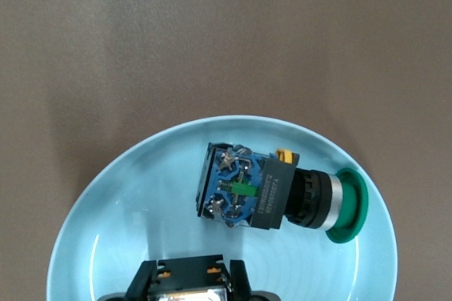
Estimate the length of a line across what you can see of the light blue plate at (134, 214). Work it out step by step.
True size ≈ 16.5 cm
Edge pixels: (72, 208), (393, 234)
Apparent size = sqrt((393 - 72)^2 + (234 - 208)^2) = 322 px
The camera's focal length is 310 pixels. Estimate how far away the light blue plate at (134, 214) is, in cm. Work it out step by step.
Depth = focal length * true size / apparent size = 310 * 16.5 / 322 = 15.9 cm
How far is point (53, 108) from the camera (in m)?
0.151
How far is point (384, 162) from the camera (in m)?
0.179
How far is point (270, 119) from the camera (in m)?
0.145
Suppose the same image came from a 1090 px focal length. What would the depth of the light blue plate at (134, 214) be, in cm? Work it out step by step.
Depth = focal length * true size / apparent size = 1090 * 16.5 / 322 = 55.9 cm
